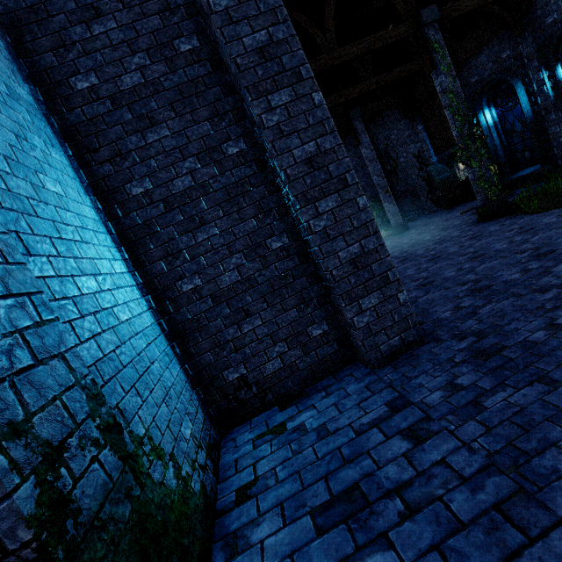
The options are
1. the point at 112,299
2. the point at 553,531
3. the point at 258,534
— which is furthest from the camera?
the point at 112,299

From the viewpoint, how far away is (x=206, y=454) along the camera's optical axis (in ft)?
11.6

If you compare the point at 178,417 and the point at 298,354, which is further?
the point at 298,354

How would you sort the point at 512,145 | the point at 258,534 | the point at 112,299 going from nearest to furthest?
the point at 258,534
the point at 112,299
the point at 512,145

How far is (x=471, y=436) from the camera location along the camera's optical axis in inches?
99.9

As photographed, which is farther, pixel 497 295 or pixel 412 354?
pixel 497 295

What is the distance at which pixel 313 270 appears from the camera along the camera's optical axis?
14.8 ft

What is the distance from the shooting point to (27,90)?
11.7 feet

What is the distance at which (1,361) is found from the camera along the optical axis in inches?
47.7

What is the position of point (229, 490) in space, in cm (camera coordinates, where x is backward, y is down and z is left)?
(-327, 244, 60)

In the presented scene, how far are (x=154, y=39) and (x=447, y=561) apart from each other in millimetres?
6362

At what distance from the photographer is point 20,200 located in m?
2.37

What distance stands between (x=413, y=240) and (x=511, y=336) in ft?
31.4

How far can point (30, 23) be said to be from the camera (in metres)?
3.73

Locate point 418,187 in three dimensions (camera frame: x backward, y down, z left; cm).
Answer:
(-1806, -601, -883)

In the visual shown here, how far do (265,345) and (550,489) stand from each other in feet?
10.8

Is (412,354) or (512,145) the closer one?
(412,354)

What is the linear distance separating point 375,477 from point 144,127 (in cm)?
510

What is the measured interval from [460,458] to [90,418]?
9.29ft

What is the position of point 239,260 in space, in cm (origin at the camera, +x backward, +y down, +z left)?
(-432, -32, 64)

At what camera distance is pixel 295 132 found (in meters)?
3.86

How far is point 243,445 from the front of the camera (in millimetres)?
3953

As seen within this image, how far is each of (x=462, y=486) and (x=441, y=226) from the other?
1241 centimetres
